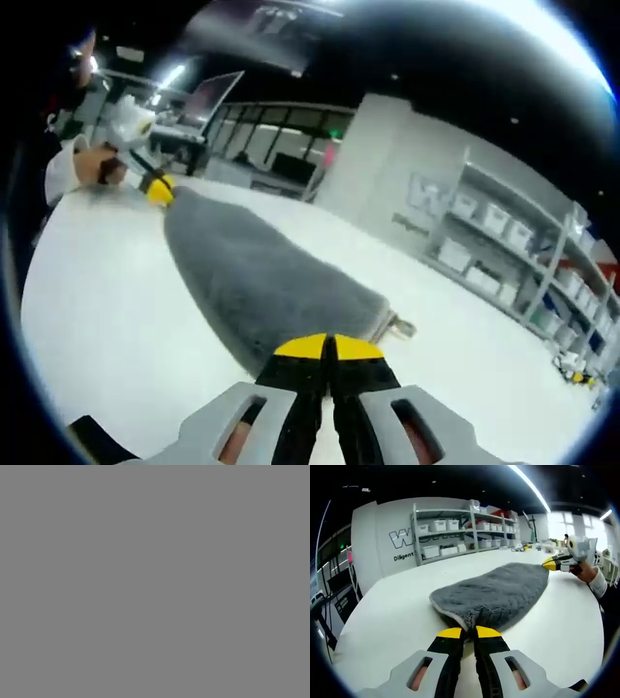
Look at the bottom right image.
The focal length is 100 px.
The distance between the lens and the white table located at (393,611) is 218 mm.
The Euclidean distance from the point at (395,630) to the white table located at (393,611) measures 92 mm.
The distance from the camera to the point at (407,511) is 1912 mm.
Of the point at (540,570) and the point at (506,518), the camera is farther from the point at (506,518).
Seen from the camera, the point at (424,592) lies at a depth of 321 mm.
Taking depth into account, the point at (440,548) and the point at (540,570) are 2797 mm apart.
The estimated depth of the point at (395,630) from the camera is 150 mm.
